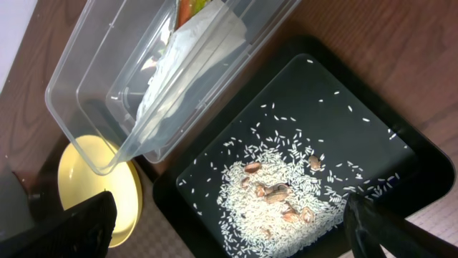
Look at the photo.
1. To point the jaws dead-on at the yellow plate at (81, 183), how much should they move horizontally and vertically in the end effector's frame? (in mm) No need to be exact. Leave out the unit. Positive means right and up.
(-260, -190)
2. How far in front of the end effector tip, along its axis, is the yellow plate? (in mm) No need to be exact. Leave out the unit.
258
